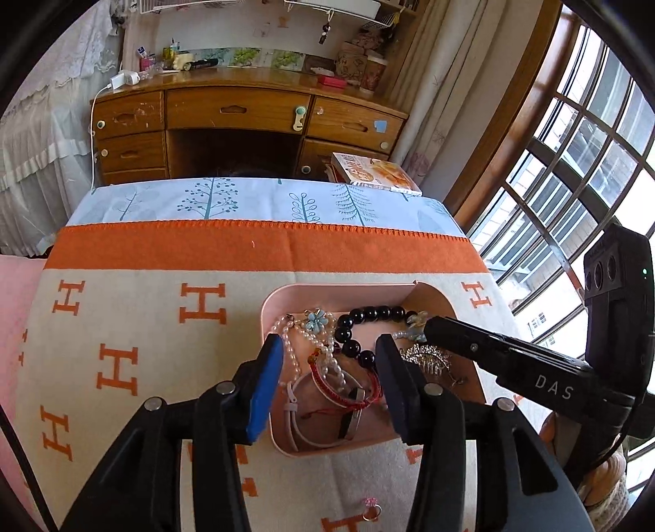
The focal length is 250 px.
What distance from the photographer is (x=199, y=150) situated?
86.0 centimetres

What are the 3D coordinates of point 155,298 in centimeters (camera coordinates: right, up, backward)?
(-16.5, -2.0, -20.2)

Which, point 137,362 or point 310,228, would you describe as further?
point 310,228

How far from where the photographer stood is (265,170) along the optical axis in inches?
40.81

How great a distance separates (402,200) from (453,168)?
1.681ft

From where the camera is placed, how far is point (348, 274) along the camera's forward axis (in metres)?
0.280

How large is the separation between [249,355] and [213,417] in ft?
0.470

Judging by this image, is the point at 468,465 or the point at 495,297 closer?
the point at 468,465

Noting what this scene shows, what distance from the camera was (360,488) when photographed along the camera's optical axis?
14.7 centimetres

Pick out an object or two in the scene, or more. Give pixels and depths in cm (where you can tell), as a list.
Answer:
- black bead bracelet [368,314]
- pink tray [283,295]: 19.7 cm
- gold comb [425,355]: 20.4 cm
- pink-stone ring [370,508]
- red cord bracelet [327,382]
- blanket [122,327]: 17.4 cm

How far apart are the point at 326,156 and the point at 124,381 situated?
0.891m

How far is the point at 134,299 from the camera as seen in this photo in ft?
0.637

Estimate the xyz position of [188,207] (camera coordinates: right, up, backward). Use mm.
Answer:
(-180, 92, -286)

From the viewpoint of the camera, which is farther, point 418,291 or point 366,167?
point 366,167

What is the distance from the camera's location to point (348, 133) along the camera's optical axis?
0.777 m

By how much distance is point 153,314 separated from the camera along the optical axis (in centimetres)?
19.2

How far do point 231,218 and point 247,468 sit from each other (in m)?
0.268

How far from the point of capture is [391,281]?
29.0cm
